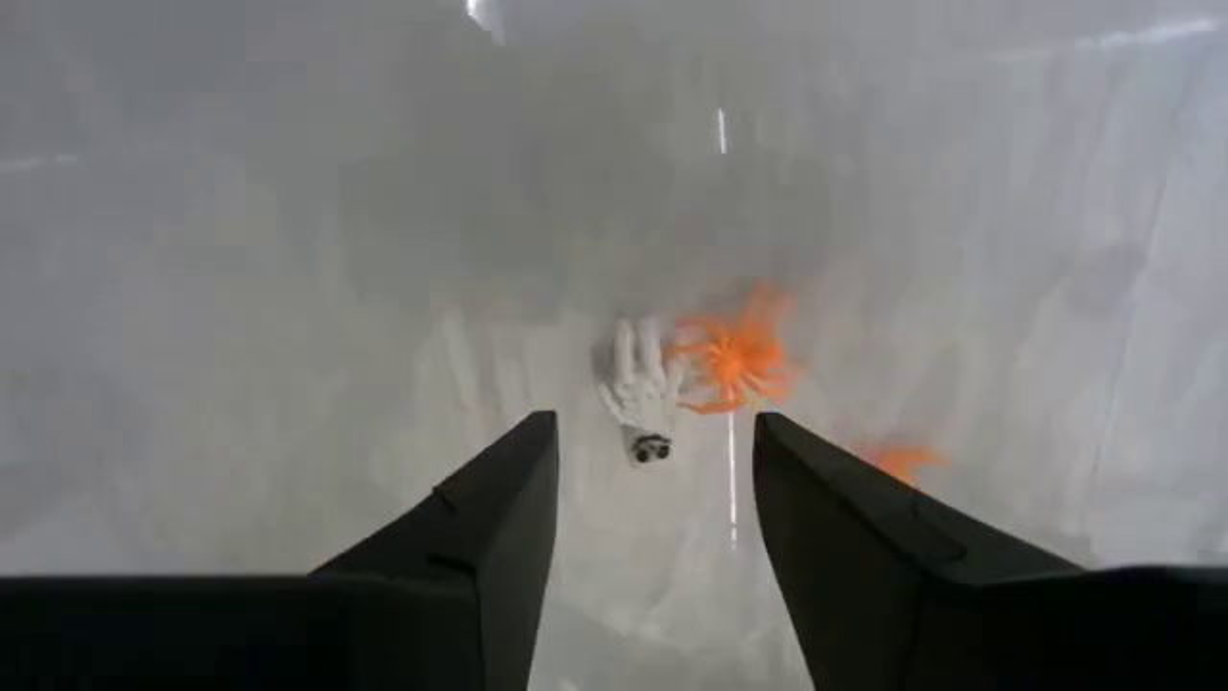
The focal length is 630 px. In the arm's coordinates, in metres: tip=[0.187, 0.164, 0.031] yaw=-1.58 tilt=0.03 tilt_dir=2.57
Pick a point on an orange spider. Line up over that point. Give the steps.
Orange spider: pixel (730, 359)
Where the gripper would land: (660, 369)
Gap right in the picture ≈ 0.016 m
Gap up in the picture ≈ 0.001 m
Picture right, in the arm's axes = (cos(yaw), sin(yaw)) = (cos(-1.58), sin(-1.58)) = (-0.009, -1.000)
Picture up, in the arm's axes = (-sin(yaw), cos(yaw)) = (1.000, -0.009)
Move = gap right * picture right + gap up * picture up = 0.016 * (-0.009, -1.000) + 0.001 * (1.000, -0.009) = (0.001, -0.016) m
Target = tip + move = (0.187, 0.164) + (0.001, -0.016) = (0.188, 0.148) m
Distance to move = sqrt(0.001^2 + (-0.016)^2) = 0.016 m
Lined up before the move (within 0.02 m)? 0.016 < 0.02, so yes
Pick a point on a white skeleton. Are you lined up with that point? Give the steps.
White skeleton: pixel (639, 381)
Where the gripper would land: (660, 369)
Gap right in the picture ≈ -0.004 m
Gap up in the picture ≈ -0.002 m
Picture right, in the arm's axes = (cos(yaw), sin(yaw)) = (cos(-1.58), sin(-1.58)) = (-0.009, -1.000)
Picture up, in the arm's axes = (-sin(yaw), cos(yaw)) = (1.000, -0.009)
Move = gap right * picture right + gap up * picture up = -0.004 * (-0.009, -1.000) + (-0.002) * (1.000, -0.009) = (-0.002, 0.004) m
Target = tip + move = (0.187, 0.164) + (-0.002, 0.004) = (0.185, 0.168) m
Distance to move = sqrt((-0.002)^2 + 0.004^2) = 0.004 m
Lined up (within 0.02 m)? 0.004 < 0.02, so yes
